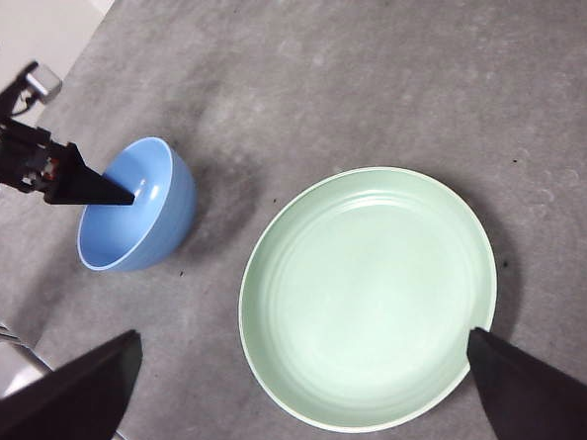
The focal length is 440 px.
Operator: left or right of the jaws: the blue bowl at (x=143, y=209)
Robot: Left
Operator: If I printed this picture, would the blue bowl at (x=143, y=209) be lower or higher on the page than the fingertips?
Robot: Higher
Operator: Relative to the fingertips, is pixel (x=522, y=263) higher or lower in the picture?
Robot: Higher
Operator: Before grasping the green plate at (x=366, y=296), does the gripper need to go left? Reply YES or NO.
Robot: NO
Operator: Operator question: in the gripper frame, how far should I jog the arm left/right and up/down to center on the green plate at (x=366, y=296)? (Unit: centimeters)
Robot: 4.7 centimeters to the right, then 9.6 centimeters down
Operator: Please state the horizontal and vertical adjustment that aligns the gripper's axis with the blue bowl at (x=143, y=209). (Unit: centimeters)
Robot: 17.5 centimeters to the left, then 7.7 centimeters down
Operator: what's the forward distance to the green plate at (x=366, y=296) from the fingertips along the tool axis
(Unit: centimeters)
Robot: 20.1 centimeters
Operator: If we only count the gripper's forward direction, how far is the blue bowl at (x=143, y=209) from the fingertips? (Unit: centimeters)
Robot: 36.0 centimeters
